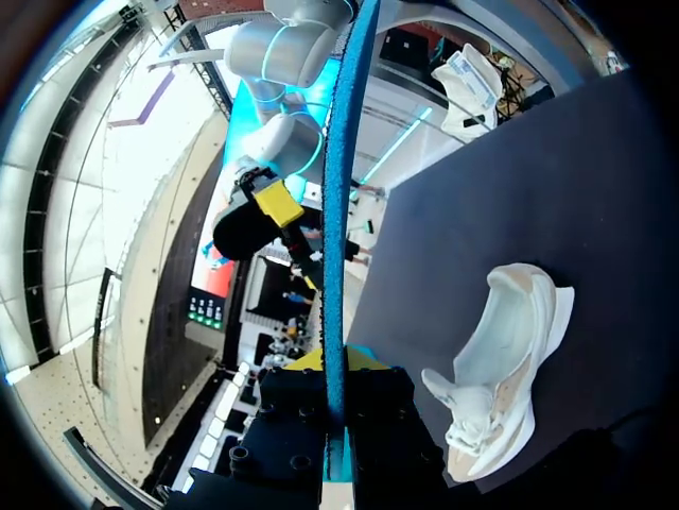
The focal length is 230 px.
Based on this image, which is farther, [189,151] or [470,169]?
[189,151]

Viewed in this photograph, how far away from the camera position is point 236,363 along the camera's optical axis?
6319 mm

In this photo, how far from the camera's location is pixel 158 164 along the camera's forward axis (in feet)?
11.398

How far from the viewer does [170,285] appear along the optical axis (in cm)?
493.8

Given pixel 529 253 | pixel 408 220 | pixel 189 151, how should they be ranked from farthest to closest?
pixel 189 151, pixel 408 220, pixel 529 253

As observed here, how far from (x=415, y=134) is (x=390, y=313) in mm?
3334

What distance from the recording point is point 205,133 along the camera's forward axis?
4.377 m

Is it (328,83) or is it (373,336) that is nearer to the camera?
(373,336)

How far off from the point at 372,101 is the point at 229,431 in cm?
822.1

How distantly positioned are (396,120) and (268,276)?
513.7 centimetres

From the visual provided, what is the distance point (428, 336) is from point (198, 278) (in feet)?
23.514

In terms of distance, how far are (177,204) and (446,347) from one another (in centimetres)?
617.1

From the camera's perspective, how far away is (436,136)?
7.348 ft

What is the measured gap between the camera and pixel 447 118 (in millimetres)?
1109

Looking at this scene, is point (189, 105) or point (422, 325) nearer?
point (422, 325)

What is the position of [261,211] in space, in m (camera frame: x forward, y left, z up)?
(0.251, 0.090, 0.057)

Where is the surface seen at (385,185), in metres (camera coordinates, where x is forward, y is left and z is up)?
(3.939, -0.891, 1.386)

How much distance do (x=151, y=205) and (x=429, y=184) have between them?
5.663 m

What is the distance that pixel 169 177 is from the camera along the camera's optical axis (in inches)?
156.19

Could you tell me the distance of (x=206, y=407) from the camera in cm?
485.0

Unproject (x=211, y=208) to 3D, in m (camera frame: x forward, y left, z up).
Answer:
(5.780, 3.722, 1.523)

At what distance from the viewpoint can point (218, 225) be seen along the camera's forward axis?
23.6 cm

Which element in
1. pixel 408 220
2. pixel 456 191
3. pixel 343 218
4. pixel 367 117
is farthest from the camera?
pixel 367 117
